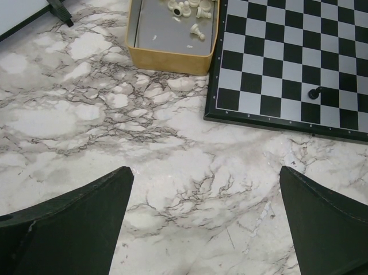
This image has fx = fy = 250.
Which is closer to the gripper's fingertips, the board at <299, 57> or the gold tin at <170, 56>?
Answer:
gold tin
